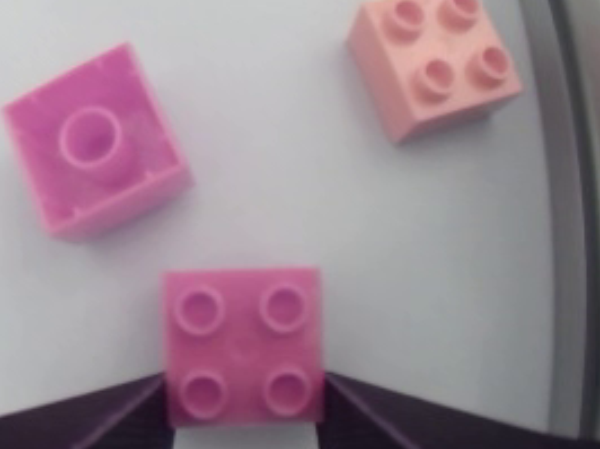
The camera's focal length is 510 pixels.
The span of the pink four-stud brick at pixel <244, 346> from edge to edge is 0.03 meters.
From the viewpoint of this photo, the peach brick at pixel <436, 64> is 0.10 meters away.
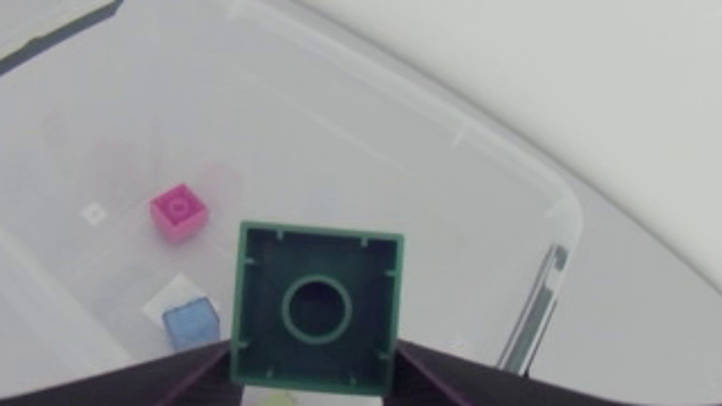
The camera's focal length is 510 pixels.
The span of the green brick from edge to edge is 0.03 meters.
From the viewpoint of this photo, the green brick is 0.10 meters away.
